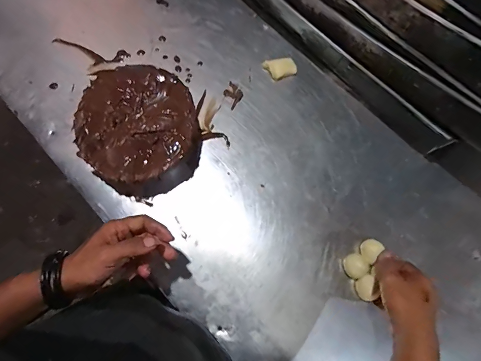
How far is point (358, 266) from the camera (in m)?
0.48
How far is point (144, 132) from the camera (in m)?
0.47
